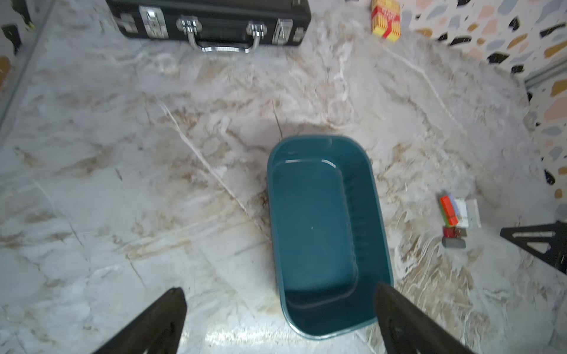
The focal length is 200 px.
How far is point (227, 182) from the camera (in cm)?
30.2
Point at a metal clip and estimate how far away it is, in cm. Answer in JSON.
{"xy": [152, 15], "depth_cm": 27.1}
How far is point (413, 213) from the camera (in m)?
0.388
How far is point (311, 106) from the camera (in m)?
0.371
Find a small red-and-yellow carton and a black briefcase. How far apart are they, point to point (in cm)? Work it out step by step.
Small red-and-yellow carton: pixel (387, 27), depth ≈ 44.9 cm
Black briefcase: pixel (219, 25), depth ≈ 30.4 cm
Gap in the image plane ≈ 35.0 cm
Depth gap = 44.9 - 30.4 = 14.5 cm
Straight-line distance = √(gap in the image plane² + depth gap²) = √(35.0² + 14.5²) = 37.9 cm
